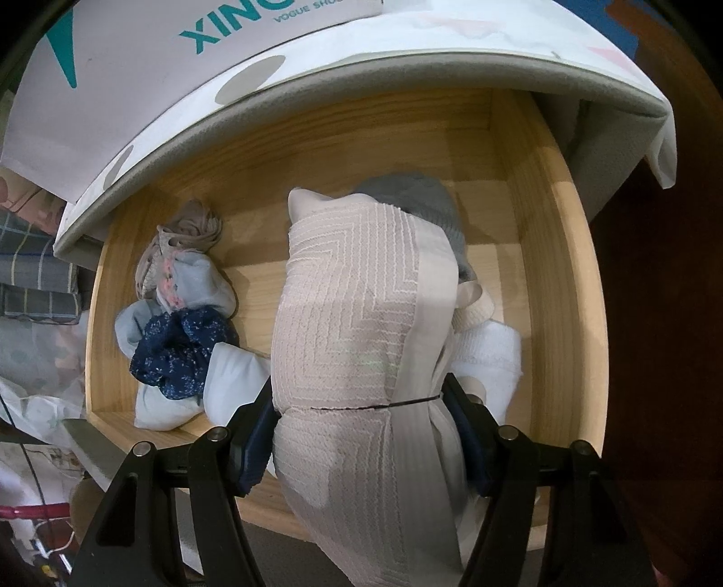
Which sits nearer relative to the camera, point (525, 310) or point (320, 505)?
point (320, 505)

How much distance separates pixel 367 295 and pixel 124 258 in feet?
1.107

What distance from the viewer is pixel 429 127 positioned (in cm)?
20.2

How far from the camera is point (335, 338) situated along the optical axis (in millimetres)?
89

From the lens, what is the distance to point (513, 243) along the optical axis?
171 millimetres

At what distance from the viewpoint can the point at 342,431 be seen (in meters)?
0.078

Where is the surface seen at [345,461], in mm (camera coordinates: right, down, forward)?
(-3, 45, 73)

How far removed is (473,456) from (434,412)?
2.0 cm

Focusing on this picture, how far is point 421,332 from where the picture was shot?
89mm

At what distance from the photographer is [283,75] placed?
70 mm

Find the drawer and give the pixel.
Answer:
[556, 280]

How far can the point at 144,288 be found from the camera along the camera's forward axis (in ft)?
0.745

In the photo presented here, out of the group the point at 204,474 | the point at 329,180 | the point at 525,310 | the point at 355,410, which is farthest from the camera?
the point at 329,180

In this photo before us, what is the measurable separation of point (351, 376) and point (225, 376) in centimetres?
11.9

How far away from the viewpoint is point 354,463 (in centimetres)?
7.1

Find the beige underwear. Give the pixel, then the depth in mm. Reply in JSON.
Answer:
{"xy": [357, 325], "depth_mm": 88}

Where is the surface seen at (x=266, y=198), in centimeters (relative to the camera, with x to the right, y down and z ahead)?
(-8.3, -10.4, 24.1)

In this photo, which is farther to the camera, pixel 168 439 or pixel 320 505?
pixel 168 439

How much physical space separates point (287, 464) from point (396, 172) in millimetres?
212
